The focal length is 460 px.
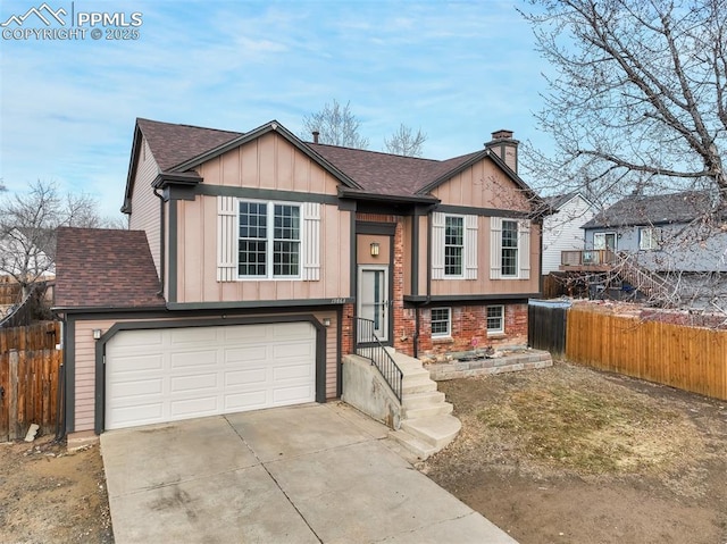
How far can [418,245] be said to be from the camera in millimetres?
11750

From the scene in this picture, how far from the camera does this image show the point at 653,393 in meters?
11.2

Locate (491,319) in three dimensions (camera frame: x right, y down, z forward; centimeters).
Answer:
(385, 144, 1379)

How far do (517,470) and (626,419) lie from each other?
3.70 m

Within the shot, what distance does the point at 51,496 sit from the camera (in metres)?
6.32

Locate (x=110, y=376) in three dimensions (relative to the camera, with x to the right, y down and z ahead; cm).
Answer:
(-484, 200, 877)

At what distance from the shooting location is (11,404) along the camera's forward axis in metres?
8.34

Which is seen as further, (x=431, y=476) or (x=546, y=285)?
(x=546, y=285)

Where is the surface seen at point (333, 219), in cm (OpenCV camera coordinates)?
(-66, -114, 1002)

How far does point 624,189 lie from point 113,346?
998 centimetres

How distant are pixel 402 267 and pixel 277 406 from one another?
465 cm

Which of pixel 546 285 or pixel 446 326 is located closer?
pixel 446 326

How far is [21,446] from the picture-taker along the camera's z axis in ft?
26.6

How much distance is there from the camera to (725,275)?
31.3 feet

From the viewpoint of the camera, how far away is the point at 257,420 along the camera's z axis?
30.6ft

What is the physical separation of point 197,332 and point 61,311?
94.8 inches

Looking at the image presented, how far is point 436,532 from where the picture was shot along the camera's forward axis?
17.6 ft

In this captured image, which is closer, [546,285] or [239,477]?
[239,477]

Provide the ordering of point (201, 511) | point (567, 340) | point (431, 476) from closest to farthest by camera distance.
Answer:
1. point (201, 511)
2. point (431, 476)
3. point (567, 340)

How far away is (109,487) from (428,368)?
7502 millimetres

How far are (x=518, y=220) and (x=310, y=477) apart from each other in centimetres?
873

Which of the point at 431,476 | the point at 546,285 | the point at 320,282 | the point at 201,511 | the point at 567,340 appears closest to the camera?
the point at 201,511

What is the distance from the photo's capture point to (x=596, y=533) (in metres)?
5.37
